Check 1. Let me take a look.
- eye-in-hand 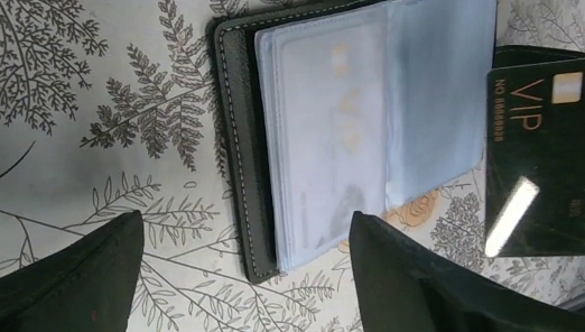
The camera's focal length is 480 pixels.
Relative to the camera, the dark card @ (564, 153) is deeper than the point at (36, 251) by 48 mm.
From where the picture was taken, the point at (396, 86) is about 206 mm away.
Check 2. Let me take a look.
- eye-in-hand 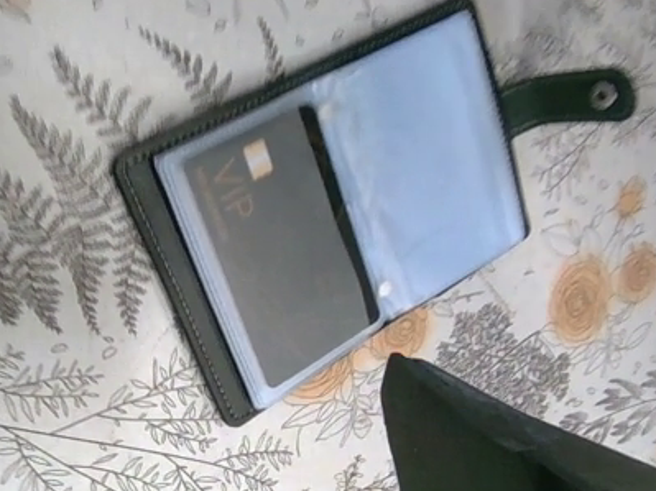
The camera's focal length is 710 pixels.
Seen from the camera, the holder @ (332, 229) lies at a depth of 255 mm.
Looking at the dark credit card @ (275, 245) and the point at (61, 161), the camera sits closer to the point at (61, 161).
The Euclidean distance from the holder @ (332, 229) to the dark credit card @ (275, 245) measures 24 mm.
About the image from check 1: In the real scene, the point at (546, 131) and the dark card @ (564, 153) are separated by 12 mm, point to point.
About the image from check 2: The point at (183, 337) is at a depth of 237 mm.
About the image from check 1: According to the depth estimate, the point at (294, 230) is 190 mm from the camera.
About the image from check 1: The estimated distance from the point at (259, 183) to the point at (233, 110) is 30 mm.
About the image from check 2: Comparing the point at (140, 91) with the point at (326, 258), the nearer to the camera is the point at (140, 91).
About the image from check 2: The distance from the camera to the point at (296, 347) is 251 mm.
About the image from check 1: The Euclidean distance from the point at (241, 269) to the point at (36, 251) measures 80 mm.
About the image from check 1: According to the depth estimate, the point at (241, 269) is 194 mm from the camera.
